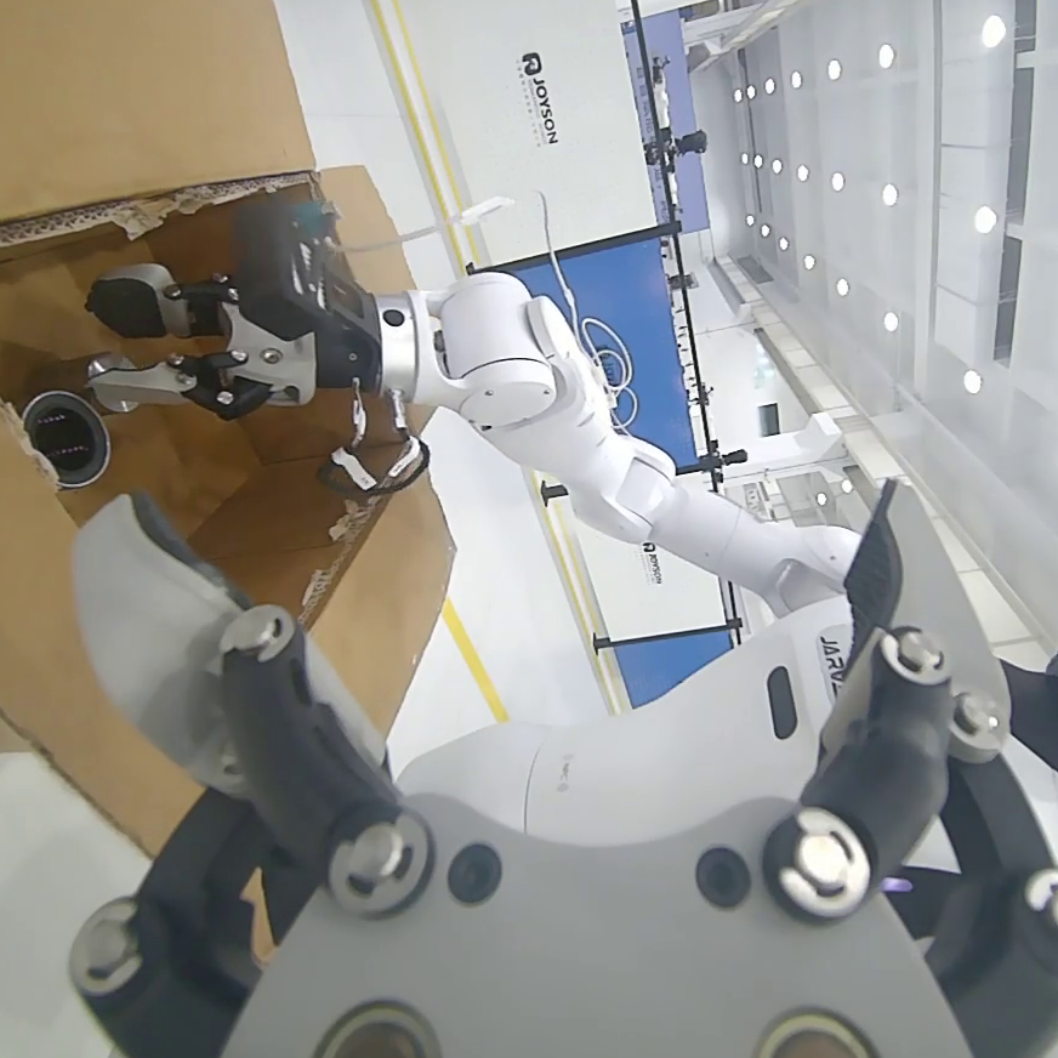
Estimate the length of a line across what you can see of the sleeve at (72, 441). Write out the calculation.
Real size ≈ 4.9 cm
Edges: (40, 394), (98, 478)
Size in the image = √((98 − 40)² + (478 − 394)²) = 102 px
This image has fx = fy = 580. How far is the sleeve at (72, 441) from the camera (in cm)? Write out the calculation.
Depth = focal length × real size ÷ size in the image = 580 × 4.9 ÷ 102 = 27.9 cm
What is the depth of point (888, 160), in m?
6.30
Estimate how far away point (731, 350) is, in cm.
752.0
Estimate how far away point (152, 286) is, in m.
0.33
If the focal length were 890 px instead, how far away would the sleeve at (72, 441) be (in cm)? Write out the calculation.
Depth = focal length × real size ÷ size in the image = 890 × 4.9 ÷ 102 = 42.8 cm
